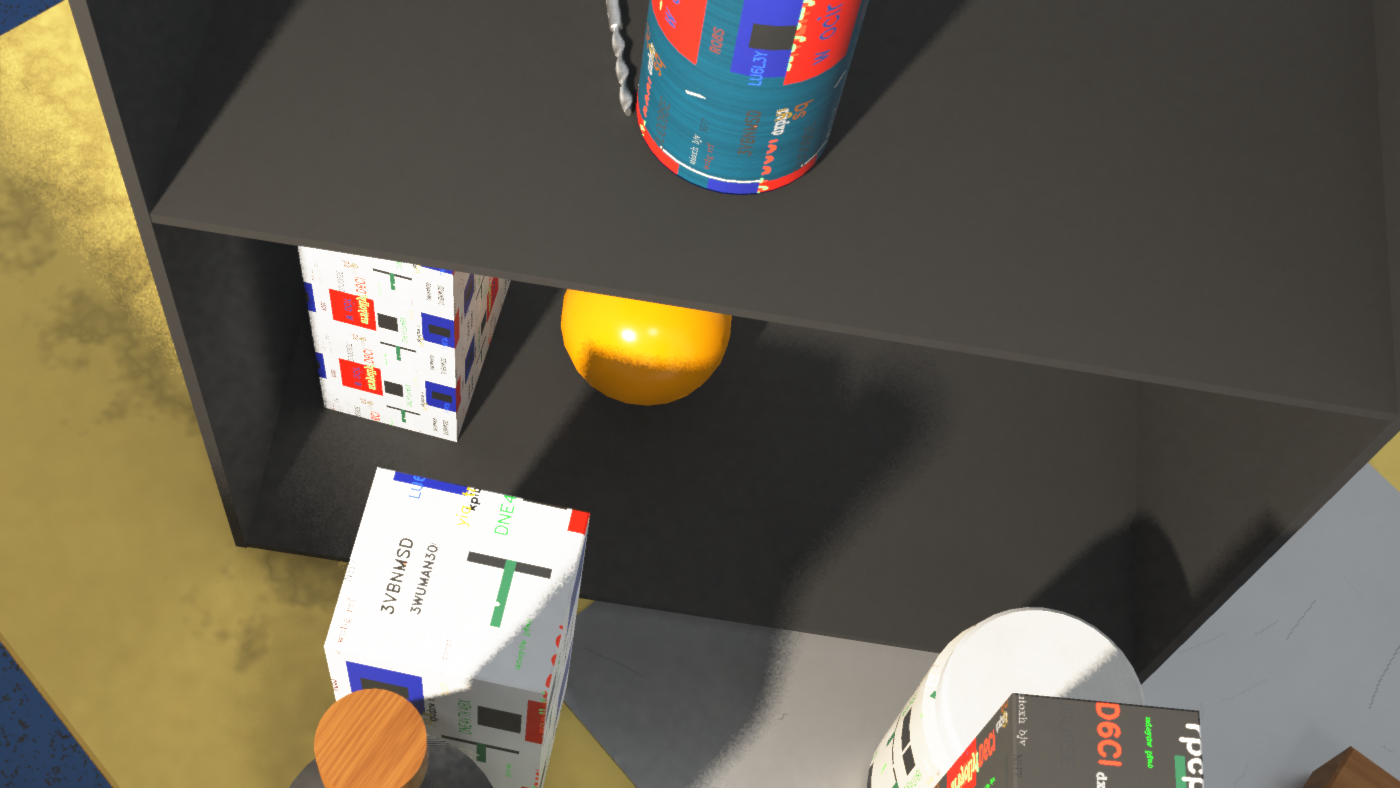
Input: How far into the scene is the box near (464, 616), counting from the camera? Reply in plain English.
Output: The depth at the box near (464, 616) is 0.624 m.
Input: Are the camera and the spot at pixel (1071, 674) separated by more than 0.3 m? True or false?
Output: True
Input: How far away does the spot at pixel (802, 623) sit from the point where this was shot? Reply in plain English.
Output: Seen from the camera, the spot at pixel (802, 623) lies at a depth of 0.840 m.
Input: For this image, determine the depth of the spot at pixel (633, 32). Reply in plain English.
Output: The spot at pixel (633, 32) has a depth from the camera of 0.639 m.
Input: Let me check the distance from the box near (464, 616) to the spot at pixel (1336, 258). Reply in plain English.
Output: The direct distance between the box near (464, 616) and the spot at pixel (1336, 258) works out to 0.320 m.
